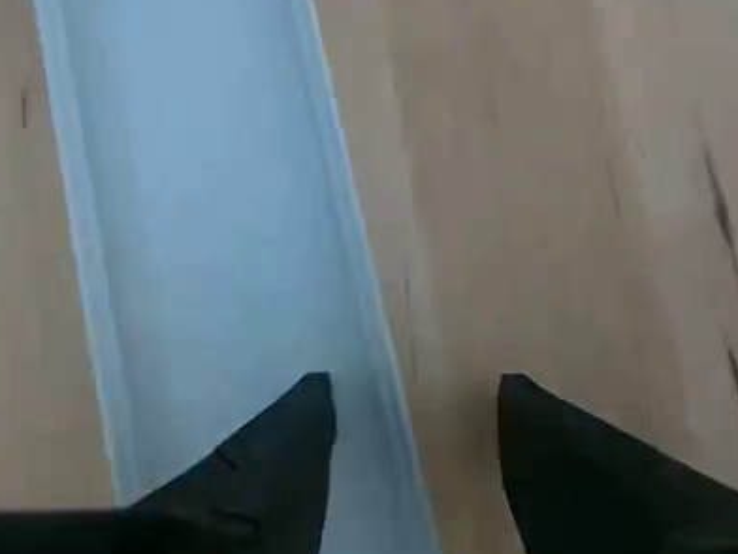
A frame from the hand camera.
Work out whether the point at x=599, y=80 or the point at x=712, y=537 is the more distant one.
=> the point at x=599, y=80
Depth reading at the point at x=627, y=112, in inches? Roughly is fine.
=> 5 in
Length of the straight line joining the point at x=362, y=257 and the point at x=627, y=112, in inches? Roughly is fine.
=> 2 in
